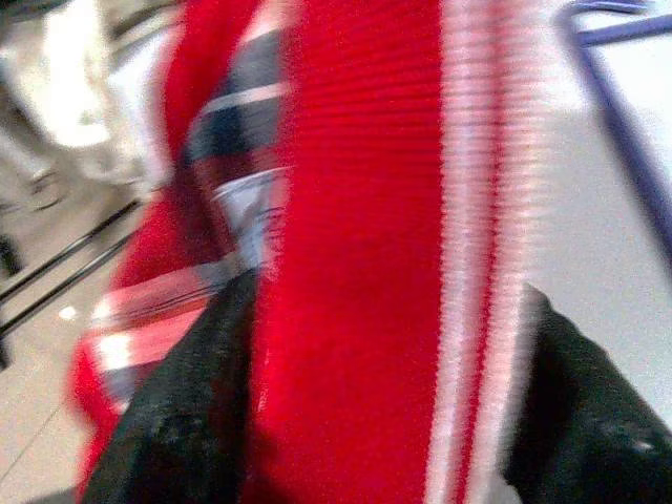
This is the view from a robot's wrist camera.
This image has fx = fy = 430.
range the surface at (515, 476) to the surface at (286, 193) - 5.8 centimetres.
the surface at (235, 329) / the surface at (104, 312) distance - 5.4 centimetres.
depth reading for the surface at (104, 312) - 10.6 centimetres.
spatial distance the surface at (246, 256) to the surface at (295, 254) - 3.8 centimetres.
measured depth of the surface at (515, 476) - 6.7 centimetres.
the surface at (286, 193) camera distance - 6.6 centimetres.
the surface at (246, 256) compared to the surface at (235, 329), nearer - The surface at (235, 329).
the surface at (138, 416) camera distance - 6.0 centimetres.
